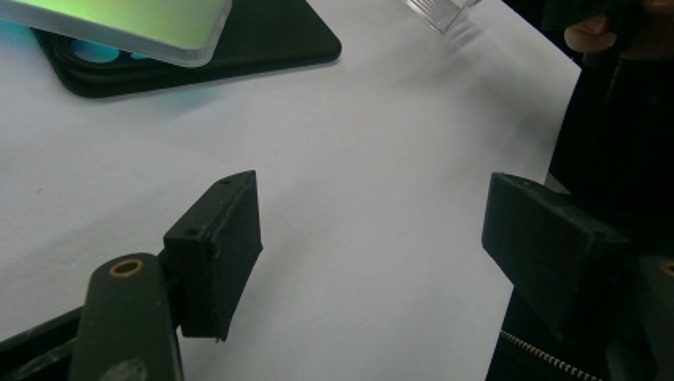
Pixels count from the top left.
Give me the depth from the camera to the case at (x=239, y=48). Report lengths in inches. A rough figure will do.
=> 8 in
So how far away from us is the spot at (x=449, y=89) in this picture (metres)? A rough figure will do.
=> 0.29 m
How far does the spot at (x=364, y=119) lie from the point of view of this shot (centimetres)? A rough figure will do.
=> 22 cm
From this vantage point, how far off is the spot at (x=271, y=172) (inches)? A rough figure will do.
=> 7 in
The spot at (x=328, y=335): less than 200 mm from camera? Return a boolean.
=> True
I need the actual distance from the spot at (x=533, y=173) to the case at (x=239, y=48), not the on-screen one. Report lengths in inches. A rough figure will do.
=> 10 in
